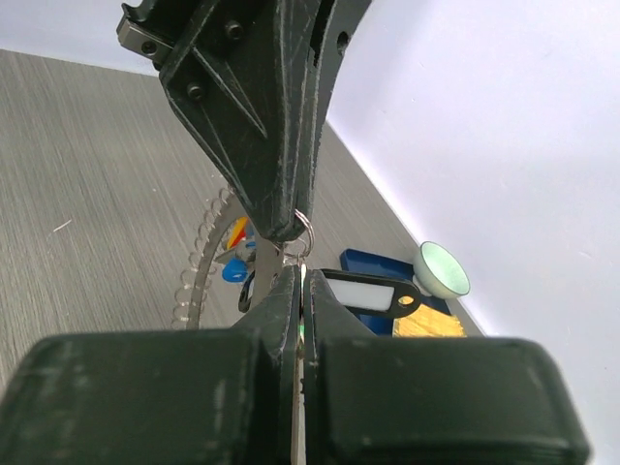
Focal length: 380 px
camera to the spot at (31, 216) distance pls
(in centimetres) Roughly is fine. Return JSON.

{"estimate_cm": 40}

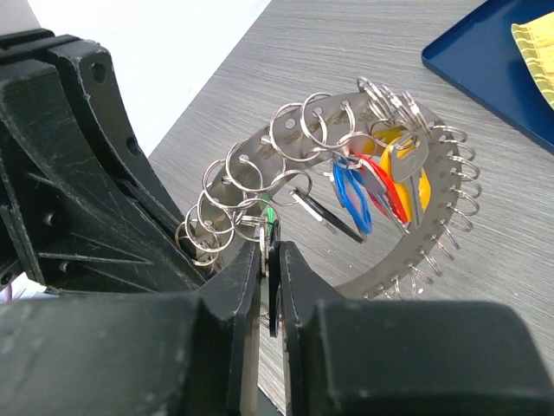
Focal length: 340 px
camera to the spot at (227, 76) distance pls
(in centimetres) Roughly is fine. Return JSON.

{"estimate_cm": 70}

